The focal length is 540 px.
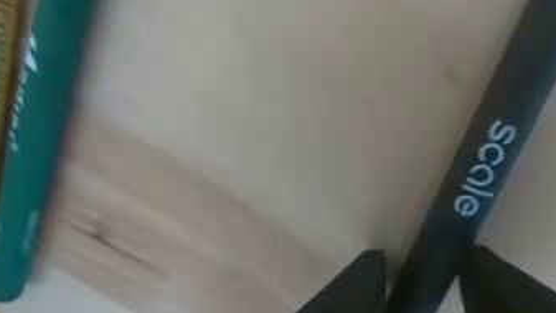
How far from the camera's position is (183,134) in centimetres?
10.9

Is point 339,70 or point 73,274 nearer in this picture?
point 339,70

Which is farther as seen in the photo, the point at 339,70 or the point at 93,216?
the point at 93,216

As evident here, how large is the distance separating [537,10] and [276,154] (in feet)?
0.17

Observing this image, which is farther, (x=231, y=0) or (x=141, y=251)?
(x=141, y=251)

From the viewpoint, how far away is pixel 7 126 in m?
0.12

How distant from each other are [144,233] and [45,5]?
1.85 inches

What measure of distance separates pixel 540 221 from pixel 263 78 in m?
0.06

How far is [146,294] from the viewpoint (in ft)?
0.41

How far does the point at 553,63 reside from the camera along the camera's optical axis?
3.28 inches

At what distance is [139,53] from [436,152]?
2.27 inches

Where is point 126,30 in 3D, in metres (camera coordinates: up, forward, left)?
(0.023, 0.104, 0.027)

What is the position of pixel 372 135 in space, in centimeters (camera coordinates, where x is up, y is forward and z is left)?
(0.4, 9.9, -1.8)

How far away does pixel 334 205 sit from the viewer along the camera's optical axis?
10.6cm

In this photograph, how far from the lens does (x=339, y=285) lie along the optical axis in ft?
0.28

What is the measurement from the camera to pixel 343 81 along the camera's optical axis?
0.10 m

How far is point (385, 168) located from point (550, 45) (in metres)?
0.04

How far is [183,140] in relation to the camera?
0.11 metres

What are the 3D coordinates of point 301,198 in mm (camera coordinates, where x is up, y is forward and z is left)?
(-8, 107, -5)

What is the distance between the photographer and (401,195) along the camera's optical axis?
0.10 meters

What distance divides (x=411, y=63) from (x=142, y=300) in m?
0.08
